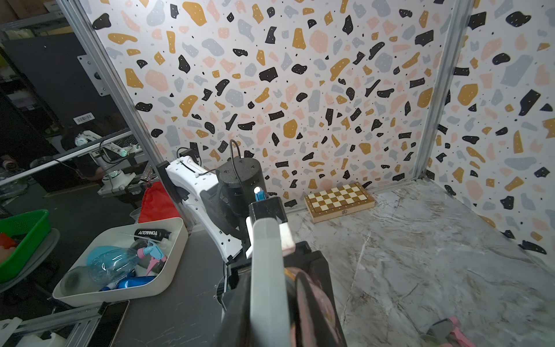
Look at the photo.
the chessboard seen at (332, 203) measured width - 12 centimetres.
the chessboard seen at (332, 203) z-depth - 76 centimetres.
